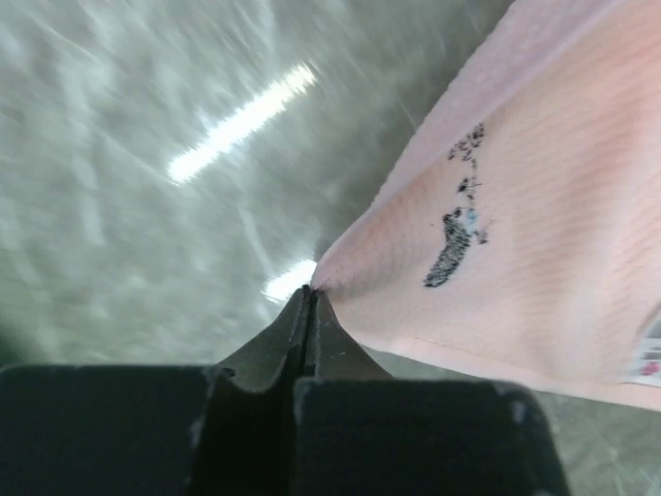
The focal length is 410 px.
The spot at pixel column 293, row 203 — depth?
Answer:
approx. 187 mm
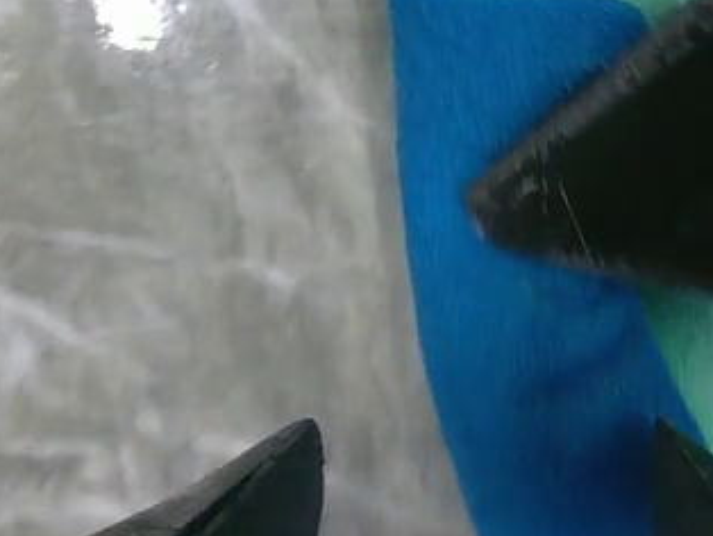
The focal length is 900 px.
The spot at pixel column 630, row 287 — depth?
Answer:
approx. 151 mm
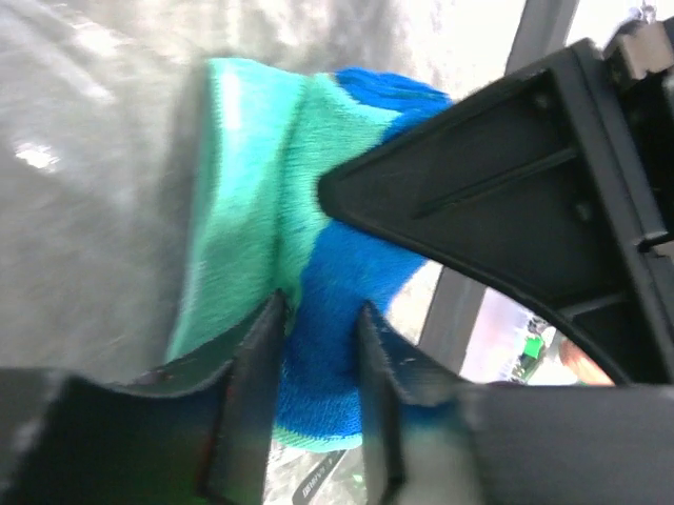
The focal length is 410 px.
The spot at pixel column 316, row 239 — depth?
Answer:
approx. 134 mm
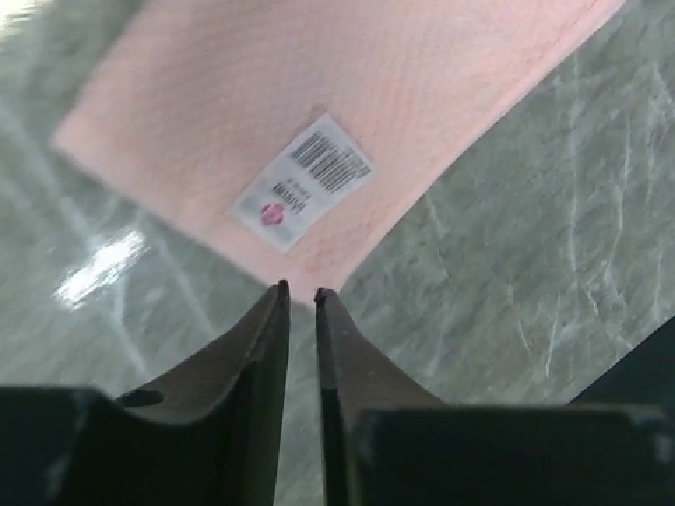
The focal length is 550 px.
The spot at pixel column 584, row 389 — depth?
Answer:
approx. 318 mm
